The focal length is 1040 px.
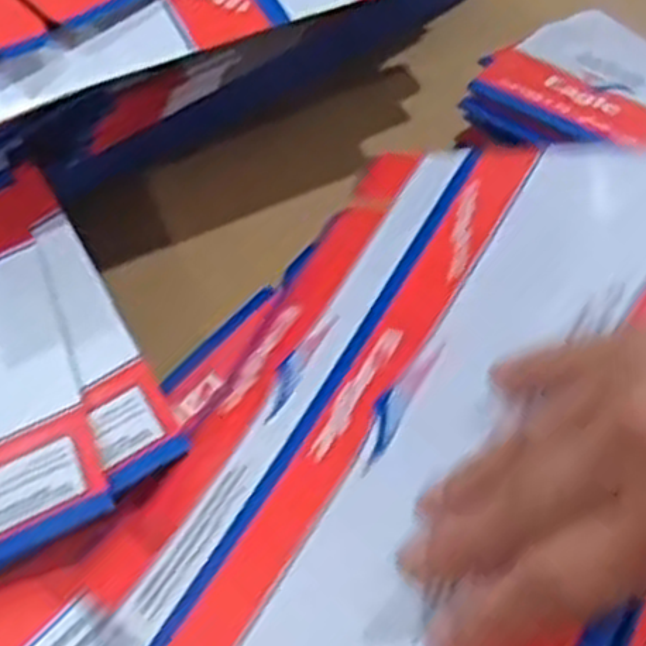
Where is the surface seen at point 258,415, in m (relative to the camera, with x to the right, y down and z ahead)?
(-0.026, 0.038, 0.460)

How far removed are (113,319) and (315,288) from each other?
0.10 m

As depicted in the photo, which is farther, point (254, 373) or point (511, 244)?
point (254, 373)

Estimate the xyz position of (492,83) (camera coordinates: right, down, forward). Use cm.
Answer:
(9.6, -13.5, 57.3)

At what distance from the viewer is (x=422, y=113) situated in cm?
63.2

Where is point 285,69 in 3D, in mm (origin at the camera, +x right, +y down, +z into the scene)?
(-22, -150, 613)

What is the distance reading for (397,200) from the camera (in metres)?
0.48

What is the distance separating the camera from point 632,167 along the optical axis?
1.132 feet

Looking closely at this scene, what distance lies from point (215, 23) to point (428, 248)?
17.7cm

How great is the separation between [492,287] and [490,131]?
0.23m

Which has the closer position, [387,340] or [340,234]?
[387,340]

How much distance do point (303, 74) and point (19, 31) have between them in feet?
0.56

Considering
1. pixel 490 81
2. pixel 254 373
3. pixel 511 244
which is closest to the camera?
pixel 511 244

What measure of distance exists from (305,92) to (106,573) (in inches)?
11.85

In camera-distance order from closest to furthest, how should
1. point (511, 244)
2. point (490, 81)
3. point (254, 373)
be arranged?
point (511, 244) < point (254, 373) < point (490, 81)

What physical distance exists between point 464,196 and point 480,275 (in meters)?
0.05

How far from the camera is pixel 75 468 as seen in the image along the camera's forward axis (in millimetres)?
482

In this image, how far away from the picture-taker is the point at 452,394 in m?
0.36

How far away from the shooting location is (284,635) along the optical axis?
35.0 centimetres

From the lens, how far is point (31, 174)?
572mm

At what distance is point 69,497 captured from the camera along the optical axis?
1.568 feet

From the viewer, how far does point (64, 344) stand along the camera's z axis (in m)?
0.52
